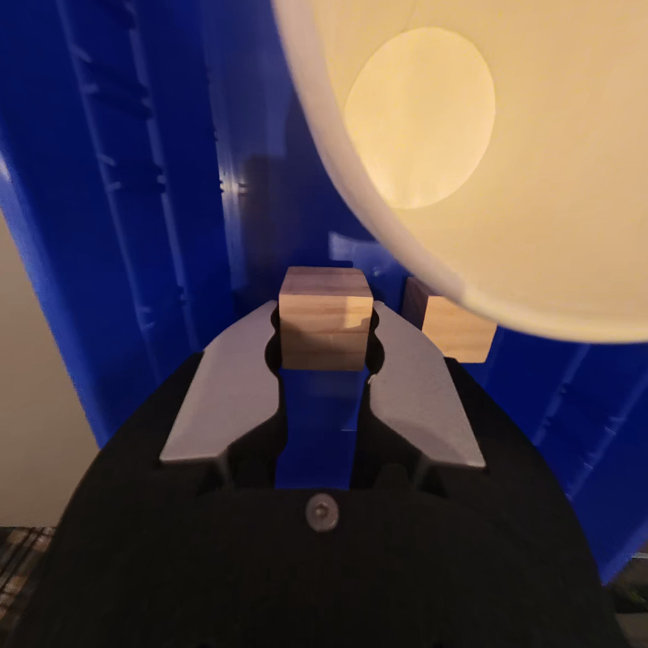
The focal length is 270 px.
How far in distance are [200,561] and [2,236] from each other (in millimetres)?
224

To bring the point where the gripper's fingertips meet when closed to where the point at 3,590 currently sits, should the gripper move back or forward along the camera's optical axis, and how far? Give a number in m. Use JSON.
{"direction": "forward", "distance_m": 0.178}

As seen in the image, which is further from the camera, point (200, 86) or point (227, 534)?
point (200, 86)

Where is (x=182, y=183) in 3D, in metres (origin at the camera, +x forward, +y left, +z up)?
(0.115, 0.060, 0.059)

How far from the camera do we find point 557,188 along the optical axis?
0.261 ft

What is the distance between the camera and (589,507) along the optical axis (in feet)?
0.45

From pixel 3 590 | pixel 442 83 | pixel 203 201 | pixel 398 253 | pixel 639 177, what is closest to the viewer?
pixel 398 253

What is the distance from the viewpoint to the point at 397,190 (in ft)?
0.40

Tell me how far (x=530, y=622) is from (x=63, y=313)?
0.11m

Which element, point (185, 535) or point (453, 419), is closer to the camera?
point (185, 535)

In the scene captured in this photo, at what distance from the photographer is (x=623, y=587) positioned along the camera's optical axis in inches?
68.81

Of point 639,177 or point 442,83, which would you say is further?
point 442,83

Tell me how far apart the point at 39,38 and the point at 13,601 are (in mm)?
552

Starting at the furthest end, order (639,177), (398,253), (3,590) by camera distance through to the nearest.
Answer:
(3,590)
(639,177)
(398,253)

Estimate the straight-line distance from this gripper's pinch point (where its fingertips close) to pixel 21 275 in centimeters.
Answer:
19.2

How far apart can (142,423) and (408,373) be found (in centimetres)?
7.5

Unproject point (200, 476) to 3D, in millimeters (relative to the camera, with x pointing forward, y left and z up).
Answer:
(58, 26, -32)

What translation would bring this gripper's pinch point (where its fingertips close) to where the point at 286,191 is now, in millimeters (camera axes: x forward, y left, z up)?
(6, 21, 64)

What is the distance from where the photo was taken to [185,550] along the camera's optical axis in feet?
0.14

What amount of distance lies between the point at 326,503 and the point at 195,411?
0.136 ft

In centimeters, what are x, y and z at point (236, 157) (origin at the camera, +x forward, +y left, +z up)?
(14.3, 4.6, 8.8)

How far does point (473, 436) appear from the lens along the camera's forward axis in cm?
6.7

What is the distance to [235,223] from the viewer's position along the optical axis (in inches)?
6.17

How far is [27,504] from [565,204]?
447mm

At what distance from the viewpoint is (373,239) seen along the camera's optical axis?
16.2cm

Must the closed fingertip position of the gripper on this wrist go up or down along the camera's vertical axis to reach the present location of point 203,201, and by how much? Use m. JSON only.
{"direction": "up", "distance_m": 0.051}

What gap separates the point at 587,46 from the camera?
0.247ft
